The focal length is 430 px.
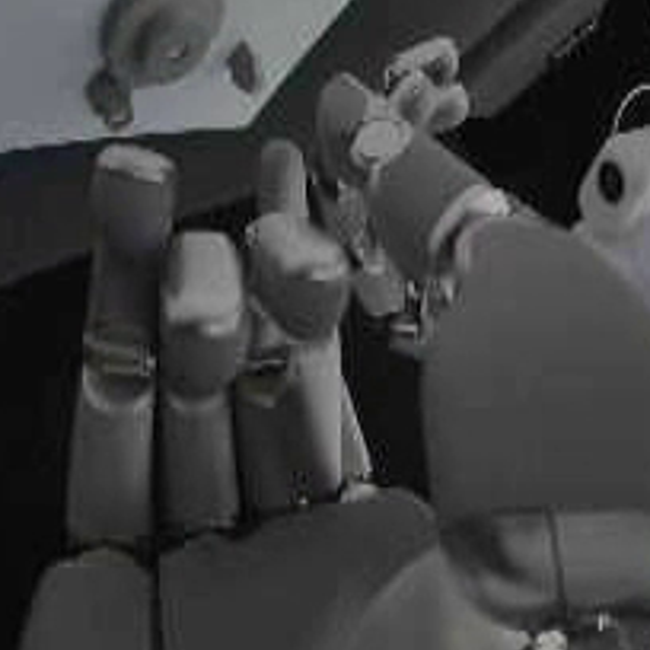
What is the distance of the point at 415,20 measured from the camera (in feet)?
1.296

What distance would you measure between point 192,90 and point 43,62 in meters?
0.112

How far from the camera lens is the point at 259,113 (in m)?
0.358

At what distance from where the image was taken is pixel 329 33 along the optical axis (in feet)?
1.028

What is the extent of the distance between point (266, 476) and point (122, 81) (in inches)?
6.58

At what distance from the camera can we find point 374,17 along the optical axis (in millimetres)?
336

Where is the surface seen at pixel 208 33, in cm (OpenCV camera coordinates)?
(-6.0, -11.2, 18.5)

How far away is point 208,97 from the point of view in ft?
0.890

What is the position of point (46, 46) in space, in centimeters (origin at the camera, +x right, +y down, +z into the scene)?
(-12.1, -8.8, 14.4)

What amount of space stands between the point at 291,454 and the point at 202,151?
0.986 ft

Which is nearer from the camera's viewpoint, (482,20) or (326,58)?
(326,58)

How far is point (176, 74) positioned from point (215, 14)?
0.100 ft

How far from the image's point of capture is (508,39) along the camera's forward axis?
78.6 centimetres

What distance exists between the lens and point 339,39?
1.095 feet

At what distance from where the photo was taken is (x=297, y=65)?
327 mm

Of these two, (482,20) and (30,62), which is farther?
(482,20)

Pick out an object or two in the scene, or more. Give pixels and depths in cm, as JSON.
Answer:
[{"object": "small gear", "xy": [167, 14], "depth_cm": 16.0}]
